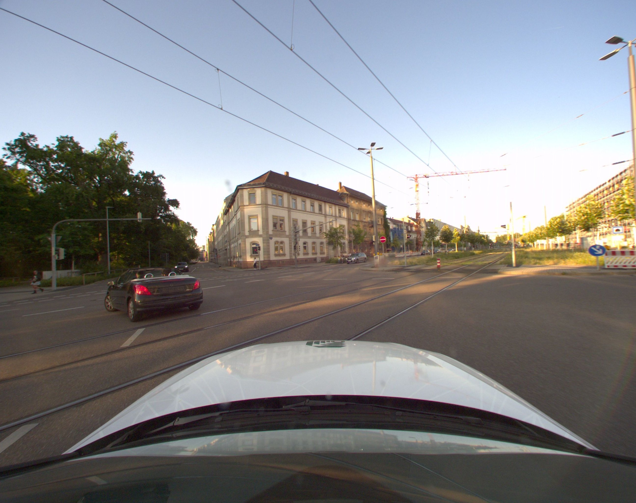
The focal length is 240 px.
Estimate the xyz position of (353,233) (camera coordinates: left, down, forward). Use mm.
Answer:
(-6476, -3393, 49828)

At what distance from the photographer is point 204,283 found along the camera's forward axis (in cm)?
716

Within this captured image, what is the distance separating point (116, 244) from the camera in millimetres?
35960

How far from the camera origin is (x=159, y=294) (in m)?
6.05

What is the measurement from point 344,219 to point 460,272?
39.6 m

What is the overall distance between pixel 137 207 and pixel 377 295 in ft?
129

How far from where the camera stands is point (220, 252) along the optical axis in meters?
77.3

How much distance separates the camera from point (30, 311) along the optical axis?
29.9 ft

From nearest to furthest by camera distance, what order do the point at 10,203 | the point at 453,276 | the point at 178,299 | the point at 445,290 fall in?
the point at 178,299, the point at 445,290, the point at 453,276, the point at 10,203

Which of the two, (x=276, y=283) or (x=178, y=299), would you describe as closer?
(x=178, y=299)

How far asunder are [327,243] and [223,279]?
82.3ft

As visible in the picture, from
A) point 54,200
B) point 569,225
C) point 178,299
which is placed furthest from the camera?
point 569,225

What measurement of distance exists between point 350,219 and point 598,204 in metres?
37.7

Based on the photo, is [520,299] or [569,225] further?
[569,225]

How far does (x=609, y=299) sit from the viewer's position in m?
6.32

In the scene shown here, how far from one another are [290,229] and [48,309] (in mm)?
30695

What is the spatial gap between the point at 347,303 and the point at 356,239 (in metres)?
42.9

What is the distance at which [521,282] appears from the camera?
9.65 m

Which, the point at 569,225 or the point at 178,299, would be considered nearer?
the point at 178,299

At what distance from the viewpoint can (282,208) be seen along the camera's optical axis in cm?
3785

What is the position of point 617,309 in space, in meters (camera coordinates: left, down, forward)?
(-6.58, 1.31, 5.31)

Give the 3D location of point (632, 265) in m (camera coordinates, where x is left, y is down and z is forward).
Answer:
(-16.18, 0.80, 12.43)

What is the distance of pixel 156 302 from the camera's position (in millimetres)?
5902
